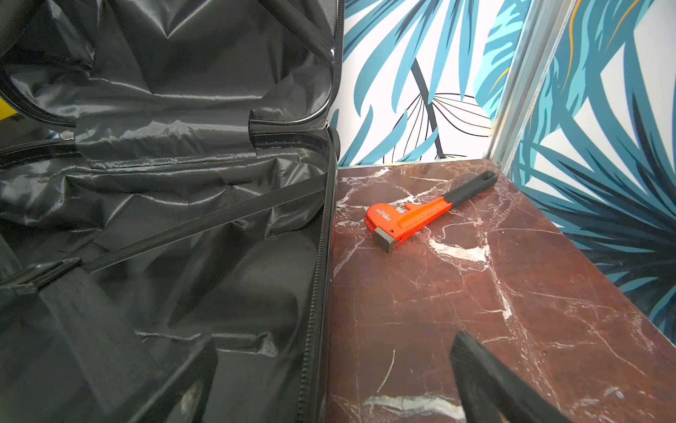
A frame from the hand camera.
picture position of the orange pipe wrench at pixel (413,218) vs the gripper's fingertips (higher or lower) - Higher
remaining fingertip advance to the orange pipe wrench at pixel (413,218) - 20.4cm
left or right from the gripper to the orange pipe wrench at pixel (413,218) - Right
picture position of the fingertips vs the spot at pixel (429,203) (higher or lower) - Lower
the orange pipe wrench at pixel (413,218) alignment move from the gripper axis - Right: 10.1cm, down: 5.8cm
